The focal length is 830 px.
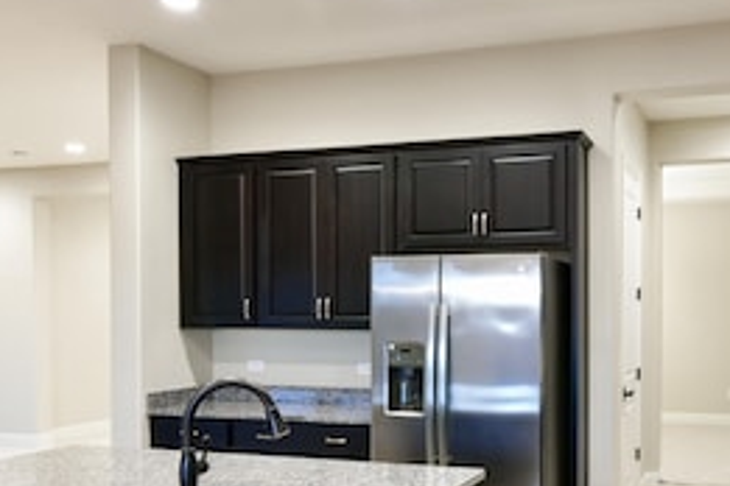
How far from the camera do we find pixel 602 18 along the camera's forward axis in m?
4.30

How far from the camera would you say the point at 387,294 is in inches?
166

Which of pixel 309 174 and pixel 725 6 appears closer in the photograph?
pixel 725 6

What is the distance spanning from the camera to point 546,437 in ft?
12.7

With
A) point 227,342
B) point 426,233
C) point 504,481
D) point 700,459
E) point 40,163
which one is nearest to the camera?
point 504,481

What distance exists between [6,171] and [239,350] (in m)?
5.18

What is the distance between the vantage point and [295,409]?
5044mm

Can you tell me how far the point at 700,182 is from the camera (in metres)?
8.35

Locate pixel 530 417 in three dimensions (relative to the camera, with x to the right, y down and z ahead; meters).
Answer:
(0.79, 0.84, 3.83)

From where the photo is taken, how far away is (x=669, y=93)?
14.7 feet

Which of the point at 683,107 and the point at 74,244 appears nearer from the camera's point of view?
the point at 683,107

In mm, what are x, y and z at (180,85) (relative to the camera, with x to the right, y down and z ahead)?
(-1083, -936, 5422)

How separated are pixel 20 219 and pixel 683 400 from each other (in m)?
7.82

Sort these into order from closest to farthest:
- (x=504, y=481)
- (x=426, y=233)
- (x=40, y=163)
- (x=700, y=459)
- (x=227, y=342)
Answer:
1. (x=504, y=481)
2. (x=426, y=233)
3. (x=227, y=342)
4. (x=700, y=459)
5. (x=40, y=163)

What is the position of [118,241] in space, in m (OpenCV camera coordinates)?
(-1.37, 0.02, 5.05)

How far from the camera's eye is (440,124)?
4950 millimetres

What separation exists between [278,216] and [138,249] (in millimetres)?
811

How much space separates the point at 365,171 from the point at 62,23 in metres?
1.75

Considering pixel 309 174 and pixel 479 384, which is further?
pixel 309 174

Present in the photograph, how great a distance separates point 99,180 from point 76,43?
392 centimetres

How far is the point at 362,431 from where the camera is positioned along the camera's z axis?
440 cm

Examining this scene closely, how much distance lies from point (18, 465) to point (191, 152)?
9.34 ft

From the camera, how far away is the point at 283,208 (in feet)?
16.4
